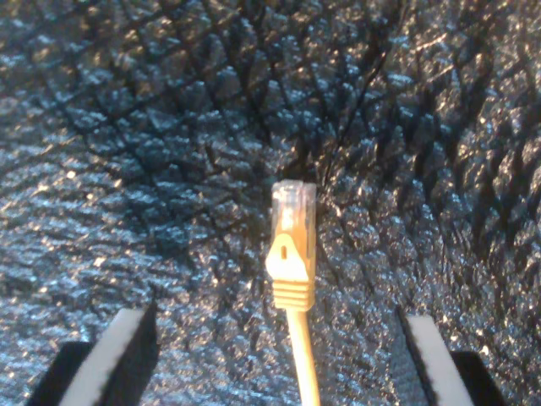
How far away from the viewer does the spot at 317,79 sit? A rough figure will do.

~5 inches.

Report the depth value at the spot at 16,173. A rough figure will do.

~5 inches.

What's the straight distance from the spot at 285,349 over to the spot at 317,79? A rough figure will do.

~4 inches.

